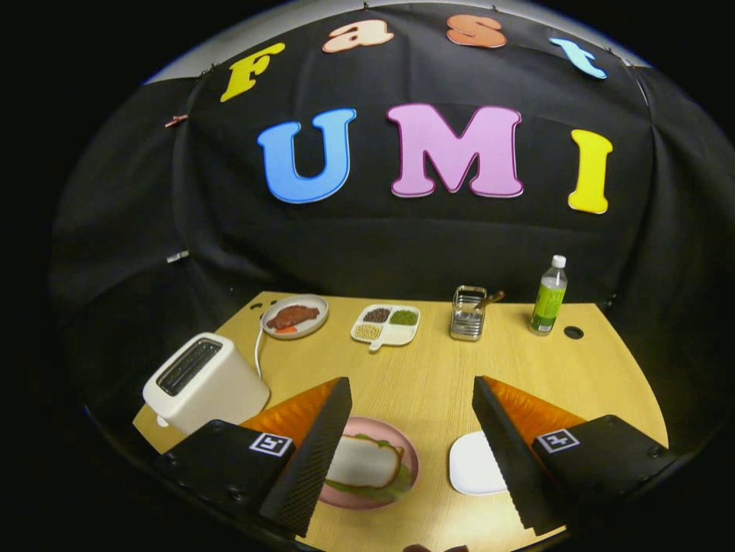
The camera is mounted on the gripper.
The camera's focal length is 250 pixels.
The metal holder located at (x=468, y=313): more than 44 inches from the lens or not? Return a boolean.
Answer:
False
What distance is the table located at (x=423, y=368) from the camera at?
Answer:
18.6 inches.
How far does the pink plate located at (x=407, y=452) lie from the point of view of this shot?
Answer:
10.9 inches.
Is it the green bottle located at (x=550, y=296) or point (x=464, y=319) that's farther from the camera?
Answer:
Point (x=464, y=319).
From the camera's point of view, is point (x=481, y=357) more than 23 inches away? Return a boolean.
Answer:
False
